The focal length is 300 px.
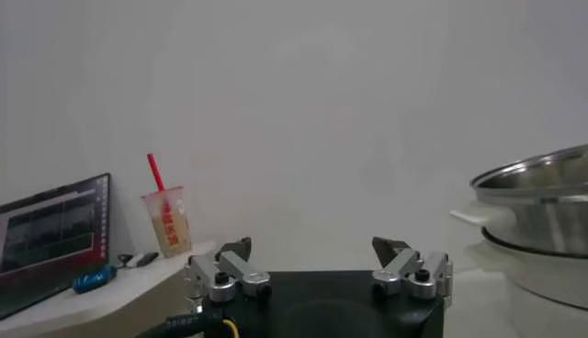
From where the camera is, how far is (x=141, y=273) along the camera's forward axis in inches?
22.41

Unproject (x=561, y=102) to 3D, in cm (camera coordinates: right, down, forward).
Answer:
(55.9, -14.9, 62.7)

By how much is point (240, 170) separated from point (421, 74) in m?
0.48

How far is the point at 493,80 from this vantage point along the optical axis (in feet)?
2.13

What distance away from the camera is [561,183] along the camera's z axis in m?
0.47

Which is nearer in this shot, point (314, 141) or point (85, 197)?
point (314, 141)

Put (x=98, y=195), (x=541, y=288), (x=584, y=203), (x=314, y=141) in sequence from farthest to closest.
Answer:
(x=98, y=195) → (x=314, y=141) → (x=541, y=288) → (x=584, y=203)

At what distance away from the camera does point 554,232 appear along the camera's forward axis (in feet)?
1.03

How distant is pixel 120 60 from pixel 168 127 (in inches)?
9.22

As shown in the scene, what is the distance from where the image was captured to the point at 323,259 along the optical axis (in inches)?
28.94

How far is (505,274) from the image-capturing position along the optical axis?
41.5cm

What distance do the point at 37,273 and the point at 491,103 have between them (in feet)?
3.85

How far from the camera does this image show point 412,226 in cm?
69.3

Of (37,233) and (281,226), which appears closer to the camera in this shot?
(281,226)

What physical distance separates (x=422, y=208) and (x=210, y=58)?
63.3 centimetres

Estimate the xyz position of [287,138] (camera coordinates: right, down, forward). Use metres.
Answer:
(-0.017, -0.087, 0.741)

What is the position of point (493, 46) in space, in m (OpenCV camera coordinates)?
(0.430, -0.275, 0.647)

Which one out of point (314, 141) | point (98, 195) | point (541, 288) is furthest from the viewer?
point (98, 195)

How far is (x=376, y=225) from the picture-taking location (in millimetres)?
709

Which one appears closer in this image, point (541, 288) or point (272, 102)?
point (541, 288)

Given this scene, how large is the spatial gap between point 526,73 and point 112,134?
3.360ft

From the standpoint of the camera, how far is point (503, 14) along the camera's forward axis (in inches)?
25.26

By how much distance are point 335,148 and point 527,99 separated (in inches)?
16.46
